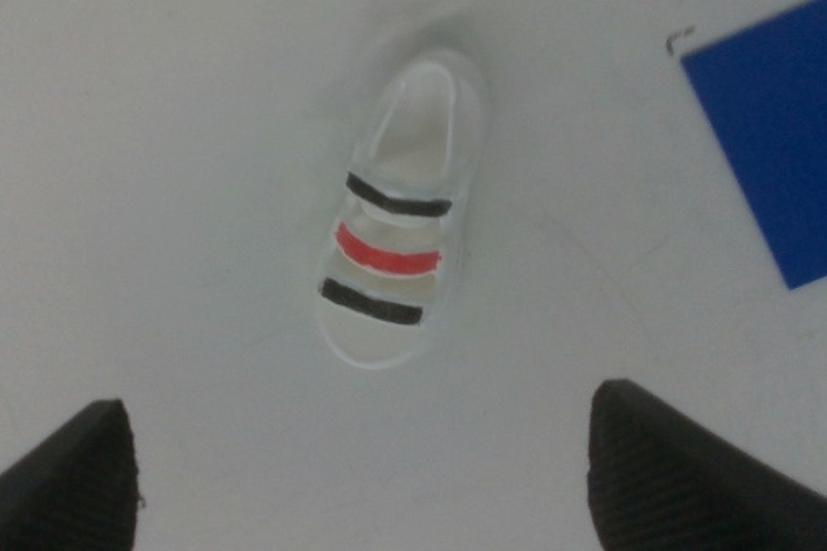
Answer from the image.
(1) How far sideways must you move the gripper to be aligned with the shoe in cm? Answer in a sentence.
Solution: It comes to 1.6 cm to the right.
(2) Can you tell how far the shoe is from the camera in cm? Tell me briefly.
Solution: Approximately 26.3 cm.
